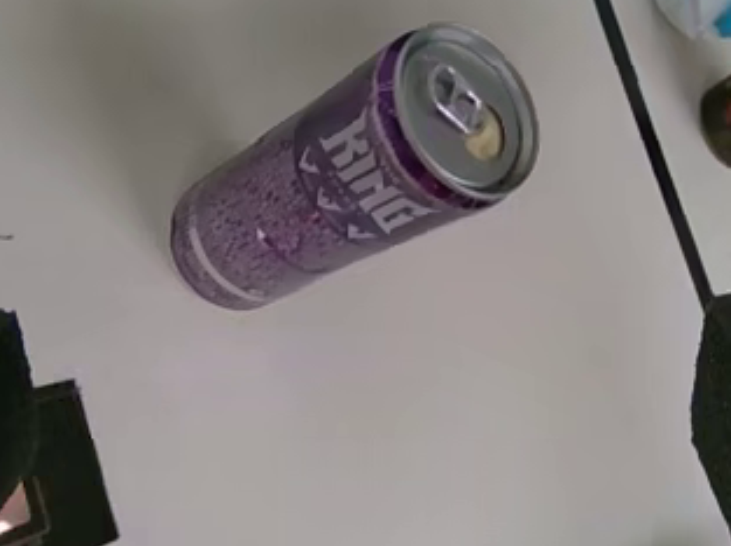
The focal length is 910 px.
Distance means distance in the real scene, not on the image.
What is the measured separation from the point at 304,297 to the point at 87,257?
9.6 centimetres

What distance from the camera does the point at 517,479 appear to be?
0.453 metres

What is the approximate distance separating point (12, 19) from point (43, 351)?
132mm

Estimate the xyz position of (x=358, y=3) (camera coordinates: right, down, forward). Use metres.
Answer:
(-0.003, -0.141, 0.471)

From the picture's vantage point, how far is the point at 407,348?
0.433 metres

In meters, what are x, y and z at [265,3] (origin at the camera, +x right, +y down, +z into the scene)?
(-0.048, -0.129, 0.435)

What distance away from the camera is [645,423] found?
516 mm

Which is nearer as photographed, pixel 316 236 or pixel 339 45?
pixel 316 236

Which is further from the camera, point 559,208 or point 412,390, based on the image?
point 559,208

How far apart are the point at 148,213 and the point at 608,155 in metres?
0.306

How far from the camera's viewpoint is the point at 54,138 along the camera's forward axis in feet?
1.182

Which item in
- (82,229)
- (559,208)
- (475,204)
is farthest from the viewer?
(559,208)

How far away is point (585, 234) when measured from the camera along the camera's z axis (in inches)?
20.82

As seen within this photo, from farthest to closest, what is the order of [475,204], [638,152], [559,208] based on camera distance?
[638,152] → [559,208] → [475,204]

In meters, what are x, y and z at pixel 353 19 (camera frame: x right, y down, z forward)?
(-0.006, -0.130, 0.466)

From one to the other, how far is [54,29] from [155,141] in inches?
2.32

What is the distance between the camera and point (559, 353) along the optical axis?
19.32 inches

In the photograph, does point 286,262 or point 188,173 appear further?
point 188,173

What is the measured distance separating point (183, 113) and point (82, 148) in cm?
4.9

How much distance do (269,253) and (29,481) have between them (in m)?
0.113

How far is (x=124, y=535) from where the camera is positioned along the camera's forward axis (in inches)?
13.32

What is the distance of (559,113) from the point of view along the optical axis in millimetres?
542

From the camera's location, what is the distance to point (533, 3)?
0.556 meters
